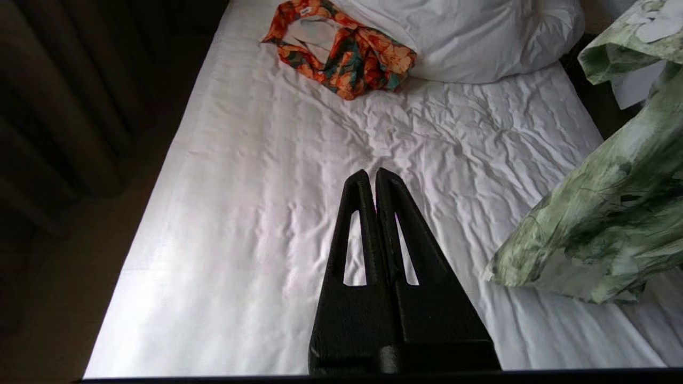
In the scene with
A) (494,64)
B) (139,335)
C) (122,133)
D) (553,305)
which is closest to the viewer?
(139,335)

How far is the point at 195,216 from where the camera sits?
69.2 cm

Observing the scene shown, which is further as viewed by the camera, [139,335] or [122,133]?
[122,133]

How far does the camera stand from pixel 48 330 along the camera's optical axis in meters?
1.103

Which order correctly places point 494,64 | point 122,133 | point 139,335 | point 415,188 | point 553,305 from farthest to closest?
point 122,133
point 494,64
point 415,188
point 553,305
point 139,335

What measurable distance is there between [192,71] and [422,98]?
1.362 metres

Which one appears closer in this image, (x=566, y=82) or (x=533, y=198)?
(x=533, y=198)

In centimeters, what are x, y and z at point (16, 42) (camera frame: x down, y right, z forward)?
(-44.2, -93.3, 98.5)

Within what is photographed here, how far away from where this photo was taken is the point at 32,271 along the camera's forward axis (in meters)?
1.203

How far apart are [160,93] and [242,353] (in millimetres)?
1551

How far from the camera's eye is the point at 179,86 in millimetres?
1737

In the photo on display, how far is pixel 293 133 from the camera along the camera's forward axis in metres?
0.861

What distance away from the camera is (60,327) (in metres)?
1.112

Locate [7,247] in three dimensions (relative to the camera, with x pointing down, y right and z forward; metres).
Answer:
(0.180, -1.164, 1.192)

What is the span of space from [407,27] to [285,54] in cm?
35.8

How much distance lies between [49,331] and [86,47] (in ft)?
3.257

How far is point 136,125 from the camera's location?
1520 mm

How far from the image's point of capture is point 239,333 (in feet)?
1.896

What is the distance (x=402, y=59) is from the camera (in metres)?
0.942

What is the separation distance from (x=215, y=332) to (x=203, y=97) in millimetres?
603

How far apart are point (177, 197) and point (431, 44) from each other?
2.566 feet

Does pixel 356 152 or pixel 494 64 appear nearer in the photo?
pixel 356 152

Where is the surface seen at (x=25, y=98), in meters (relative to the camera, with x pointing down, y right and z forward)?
(-0.307, -0.991, 1.073)
